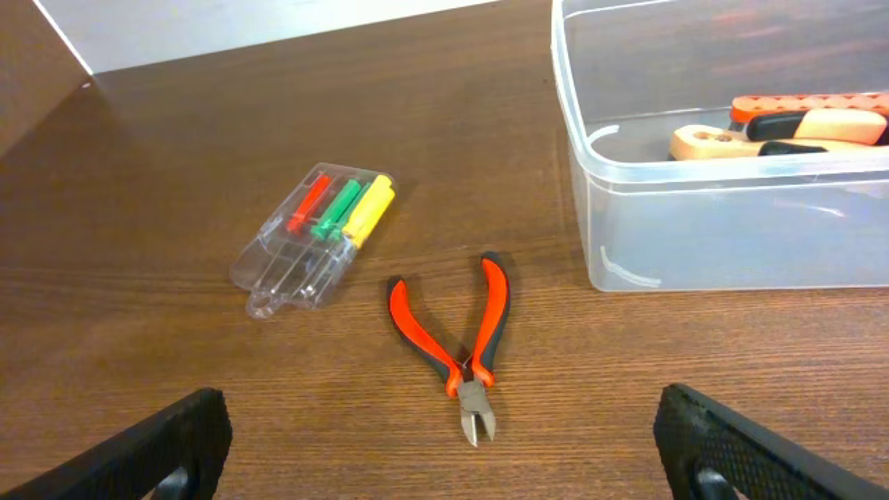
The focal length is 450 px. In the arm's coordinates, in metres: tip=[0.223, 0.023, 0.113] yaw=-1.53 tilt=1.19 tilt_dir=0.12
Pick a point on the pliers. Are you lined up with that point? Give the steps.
Pliers: at (461, 388)
Where the gripper would land, going straight down: below the image
Gap right in the image ≈ -0.012 m
Gap up in the image ≈ 0.060 m
Image right, in the arm's axes = (cos(yaw), sin(yaw)) = (cos(-1.53), sin(-1.53)) = (0.041, -0.999)
Image up, in the arm's axes = (-sin(yaw), cos(yaw)) = (0.999, 0.041)
Move = gap right · image right + gap up · image up = -0.012 · (0.041, -0.999) + 0.060 · (0.999, 0.041) = (0.059, 0.014) m
New position = tip + move = (0.223, 0.023) + (0.059, 0.014) = (0.282, 0.037) m
Distance to move = √(0.059² + 0.014²) = 0.061 m
Lined up (within 0.02 m)? 0.061 ≥ 0.02, so no
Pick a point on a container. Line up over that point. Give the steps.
Container: at (773, 221)
Where the gripper would land, going straight down: below the image
Gap right in the image ≈ 0.130 m
Gap up in the image ≈ 0.099 m
Image right, in the arm's axes = (cos(yaw), sin(yaw)) = (cos(-1.53), sin(-1.53)) = (0.041, -0.999)
Image up, in the arm's axes = (-sin(yaw), cos(yaw)) = (0.999, 0.041)
Move = gap right · image right + gap up · image up = 0.130 · (0.041, -0.999) + 0.099 · (0.999, 0.041) = (0.104, -0.126) m
New position = tip + move = (0.223, 0.023) + (0.104, -0.126) = (0.327, -0.103) m
Distance to move = √(0.104² + (-0.126)²) = 0.163 m
Lined up before moving (within 0.02 m)? 0.163 ≥ 0.02, so no
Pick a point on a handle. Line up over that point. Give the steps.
Handle: at (411, 332)
Where the gripper would land, going straight down: below the image
Gap right in the image ≈ -0.038 m
Gap up in the image ≈ 0.092 m
Image right, in the arm's axes = (cos(yaw), sin(yaw)) = (cos(-1.53), sin(-1.53)) = (0.041, -0.999)
Image up, in the arm's axes = (-sin(yaw), cos(yaw)) = (0.999, 0.041)
Move = gap right · image right + gap up · image up = -0.038 · (0.041, -0.999) + 0.092 · (0.999, 0.041) = (0.090, 0.042) m
New position = tip + move = (0.223, 0.023) + (0.090, 0.042) = (0.313, 0.065) m
Distance to move = √(0.090² + 0.042²) = 0.099 m
Lined up before moving (within 0.02 m)? 0.099 ≥ 0.02, so no
